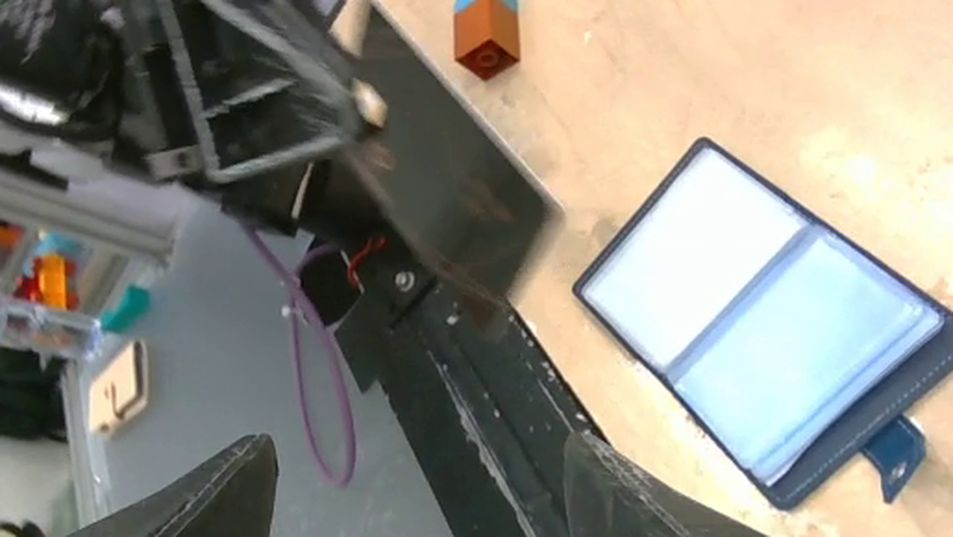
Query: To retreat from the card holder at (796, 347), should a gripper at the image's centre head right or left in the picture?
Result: Left
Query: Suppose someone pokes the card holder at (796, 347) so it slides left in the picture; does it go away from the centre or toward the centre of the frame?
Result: Toward the centre
